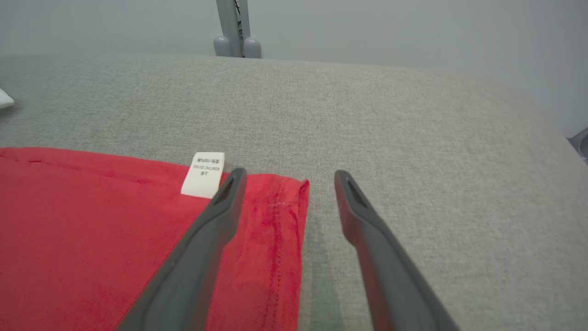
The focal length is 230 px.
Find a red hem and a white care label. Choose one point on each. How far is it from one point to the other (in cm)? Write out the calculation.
Red hem: pixel (280, 216), depth ≈ 14.0 cm
White care label: pixel (203, 175), depth ≈ 15.0 cm
Offset across the image ≈ 5.8 cm
Depth offset = 15.0 - 14.0 = 1.0 cm
Straight-line distance = sqrt(offset across the image^2 + depth offset^2) = sqrt(5.8^2 + 1.0^2) = 5.9 cm
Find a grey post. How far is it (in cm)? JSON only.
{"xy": [233, 27], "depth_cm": 50.0}
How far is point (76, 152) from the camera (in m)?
0.16
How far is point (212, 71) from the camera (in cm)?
24.8
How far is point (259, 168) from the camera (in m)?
0.17
